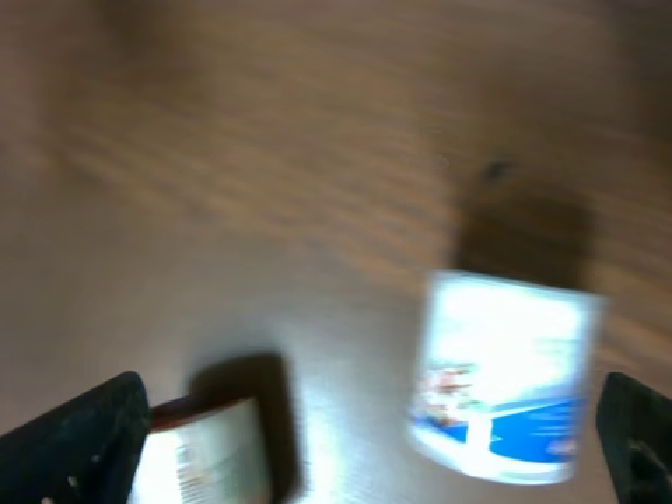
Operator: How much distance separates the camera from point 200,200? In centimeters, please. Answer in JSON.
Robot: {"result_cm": 30}
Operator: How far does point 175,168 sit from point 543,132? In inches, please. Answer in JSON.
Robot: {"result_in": 9}
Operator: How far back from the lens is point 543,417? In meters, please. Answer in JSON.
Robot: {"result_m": 0.18}
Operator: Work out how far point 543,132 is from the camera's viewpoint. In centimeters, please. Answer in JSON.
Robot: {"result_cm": 26}
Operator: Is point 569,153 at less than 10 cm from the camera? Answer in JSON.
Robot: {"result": false}
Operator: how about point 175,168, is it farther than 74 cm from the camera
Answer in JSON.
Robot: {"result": false}
